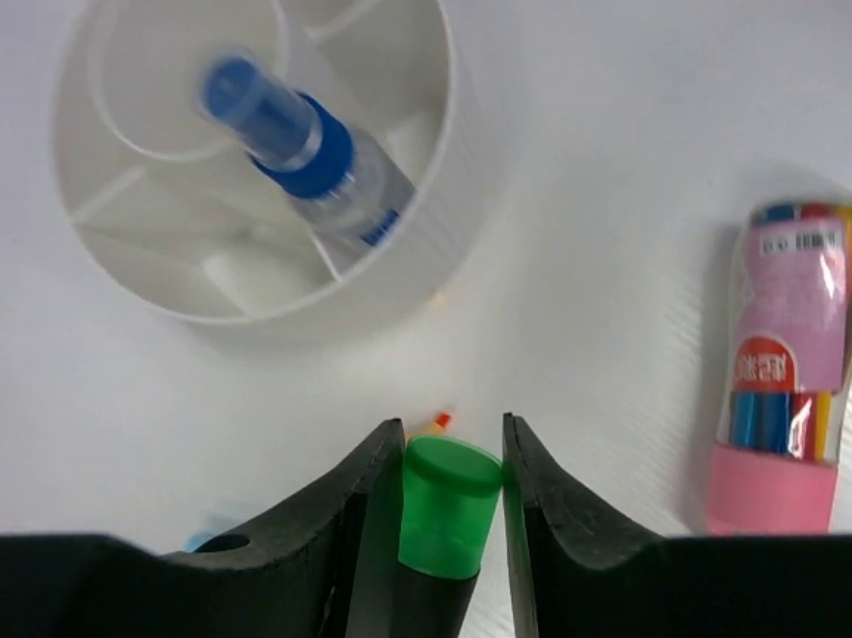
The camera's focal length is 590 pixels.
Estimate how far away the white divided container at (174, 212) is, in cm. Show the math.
Real span ≈ 17.2 cm
Opposite edges: (56, 167), (503, 167)
Span in the image = 503 - 56 = 447 px
Distance = focal length × real span / span in the image = 590 × 17.2 / 447 = 22.7 cm
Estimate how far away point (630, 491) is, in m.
0.245
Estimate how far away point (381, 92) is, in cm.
21.0
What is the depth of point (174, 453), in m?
0.285
